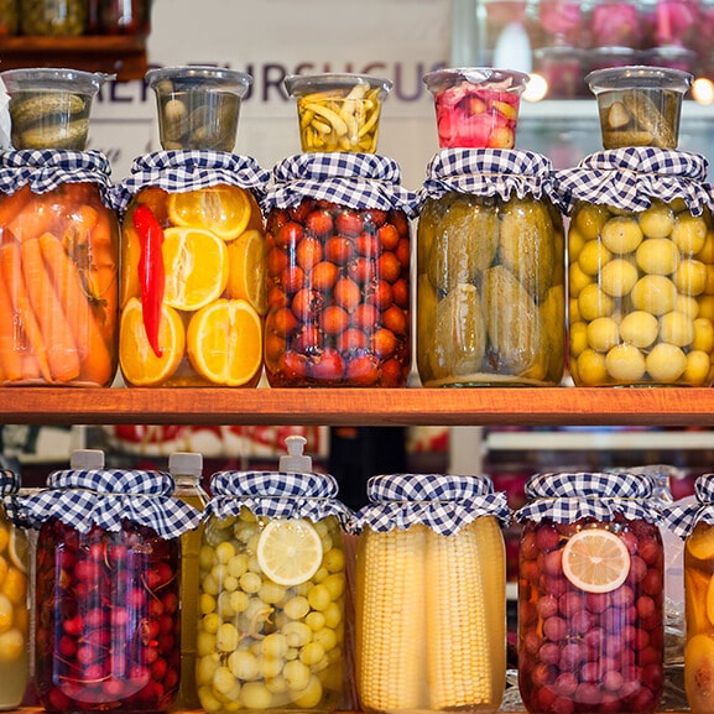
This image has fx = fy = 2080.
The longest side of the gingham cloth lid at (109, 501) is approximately 0.16 meters.
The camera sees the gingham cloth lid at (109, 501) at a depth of 1.79 meters.
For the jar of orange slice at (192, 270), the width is 0.12 meters.
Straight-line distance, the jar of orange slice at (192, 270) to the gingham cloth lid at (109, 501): 0.21 meters.
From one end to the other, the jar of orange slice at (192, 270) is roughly 0.20 meters.
